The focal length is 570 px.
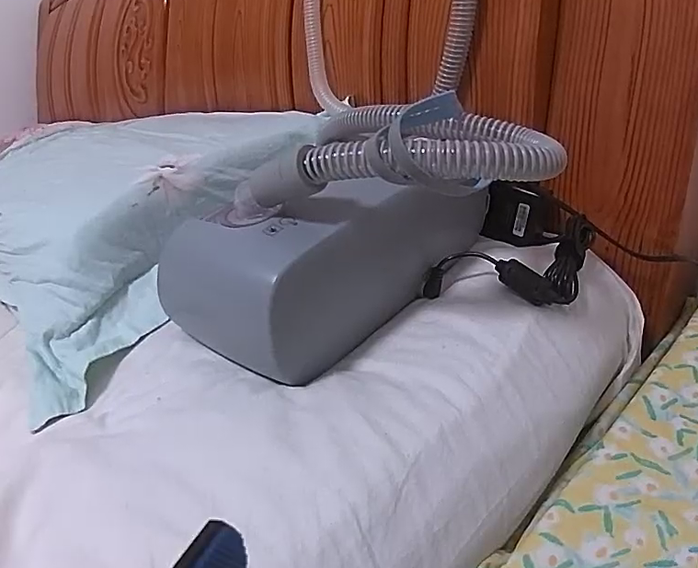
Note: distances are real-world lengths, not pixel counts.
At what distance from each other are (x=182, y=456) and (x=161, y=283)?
0.134 metres

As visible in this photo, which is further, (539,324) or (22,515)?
(539,324)

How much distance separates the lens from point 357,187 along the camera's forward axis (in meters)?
0.381

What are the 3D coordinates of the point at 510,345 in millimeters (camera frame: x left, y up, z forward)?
(-104, -39, 354)

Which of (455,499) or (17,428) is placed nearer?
(455,499)

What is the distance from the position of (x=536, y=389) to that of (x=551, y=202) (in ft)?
0.633

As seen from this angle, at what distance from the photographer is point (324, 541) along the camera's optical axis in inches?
9.74

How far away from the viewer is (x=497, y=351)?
1.150 feet

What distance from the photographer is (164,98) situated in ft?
2.855

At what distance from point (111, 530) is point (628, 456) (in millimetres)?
311

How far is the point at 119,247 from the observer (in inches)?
17.70

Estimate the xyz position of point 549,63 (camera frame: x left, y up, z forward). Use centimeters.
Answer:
(-16.7, 20.3, 46.0)

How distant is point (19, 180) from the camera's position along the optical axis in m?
0.606

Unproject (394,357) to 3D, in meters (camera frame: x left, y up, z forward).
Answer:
(-0.029, -0.047, 0.360)

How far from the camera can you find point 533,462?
0.314 m

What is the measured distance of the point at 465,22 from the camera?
1.493 ft

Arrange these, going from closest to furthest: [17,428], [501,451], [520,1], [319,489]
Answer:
[319,489] < [501,451] < [17,428] < [520,1]

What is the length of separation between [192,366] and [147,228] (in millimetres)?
149

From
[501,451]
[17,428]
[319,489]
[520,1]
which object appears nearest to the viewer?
[319,489]

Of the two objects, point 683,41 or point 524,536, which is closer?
point 524,536

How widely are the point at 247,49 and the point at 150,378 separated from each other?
48.3cm

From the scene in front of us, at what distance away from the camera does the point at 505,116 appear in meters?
0.480

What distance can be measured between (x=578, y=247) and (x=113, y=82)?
3.126ft
